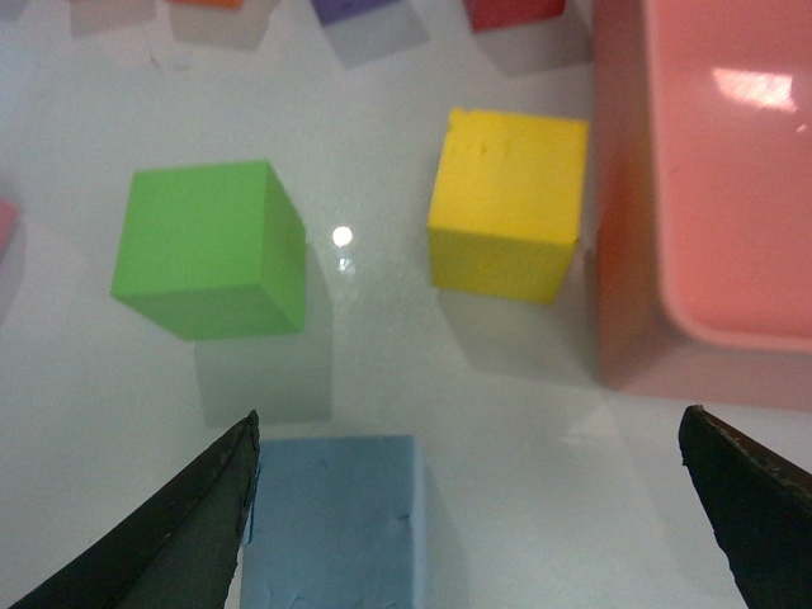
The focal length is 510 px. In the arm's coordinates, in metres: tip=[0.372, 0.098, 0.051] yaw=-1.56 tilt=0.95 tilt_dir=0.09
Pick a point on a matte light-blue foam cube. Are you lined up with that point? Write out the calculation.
Matte light-blue foam cube: at (334, 525)
Spot straight below the gripper: (450, 488)
Offset right in the image ≈ -0.037 m
Offset up in the image ≈ -0.018 m
Image right, in the arm's axes = (cos(yaw), sin(yaw)) = (cos(-1.56), sin(-1.56)) = (0.011, -1.000)
Image up, in the arm's axes = (-sin(yaw), cos(yaw)) = (1.000, 0.011)
Move = offset right × image right + offset up × image up = -0.037 × (0.011, -1.000) + (-0.018) × (1.000, 0.011) = (-0.018, 0.037) m
Goal = tip + move = (0.372, 0.098) + (-0.018, 0.037) = (0.354, 0.135) m
Length of the move = √((-0.018)² + 0.037²) = 0.041 m
Lined up (within 0.02 m)? 0.041 ≥ 0.02, so no
